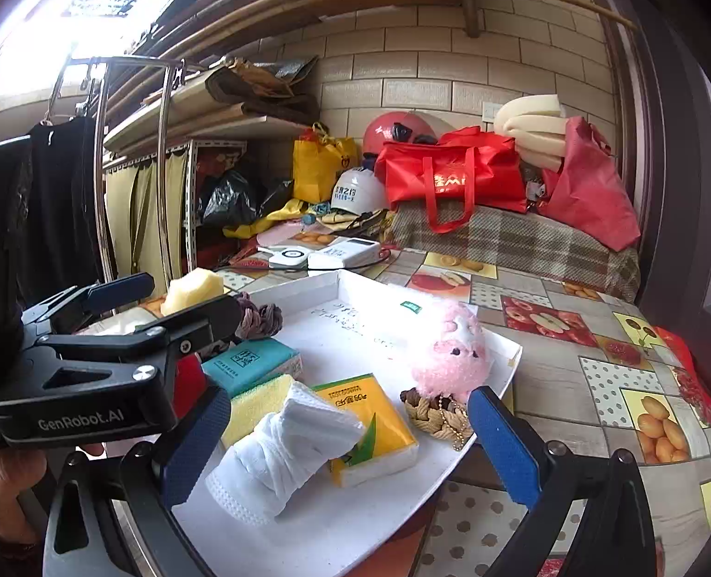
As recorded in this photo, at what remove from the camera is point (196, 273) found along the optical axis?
20.9 centimetres

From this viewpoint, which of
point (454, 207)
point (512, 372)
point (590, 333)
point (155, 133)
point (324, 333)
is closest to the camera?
point (512, 372)

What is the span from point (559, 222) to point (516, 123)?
0.298 meters

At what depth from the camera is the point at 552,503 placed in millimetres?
41

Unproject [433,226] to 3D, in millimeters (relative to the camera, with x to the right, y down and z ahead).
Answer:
(201, -163, 711)

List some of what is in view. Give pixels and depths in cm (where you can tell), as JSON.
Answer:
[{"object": "pink plush", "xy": [449, 348], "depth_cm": 18.0}, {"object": "white cloth", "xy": [288, 454], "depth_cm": 12.1}, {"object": "yellow tissue pack", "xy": [371, 427]}]

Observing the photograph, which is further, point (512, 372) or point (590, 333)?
point (590, 333)

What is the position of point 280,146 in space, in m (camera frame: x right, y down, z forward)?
(-0.327, -0.637, 1.128)

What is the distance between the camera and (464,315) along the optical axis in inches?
7.84

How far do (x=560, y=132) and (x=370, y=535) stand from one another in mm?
892

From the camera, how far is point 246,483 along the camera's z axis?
10.7 centimetres

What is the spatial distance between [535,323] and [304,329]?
1.053ft

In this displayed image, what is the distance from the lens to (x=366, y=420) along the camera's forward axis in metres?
0.159

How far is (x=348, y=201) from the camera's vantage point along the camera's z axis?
889 mm

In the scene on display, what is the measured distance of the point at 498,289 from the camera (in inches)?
18.35

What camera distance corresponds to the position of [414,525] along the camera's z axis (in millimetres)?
118

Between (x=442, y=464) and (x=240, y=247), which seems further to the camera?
(x=240, y=247)

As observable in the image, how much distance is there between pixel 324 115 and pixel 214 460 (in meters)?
1.265
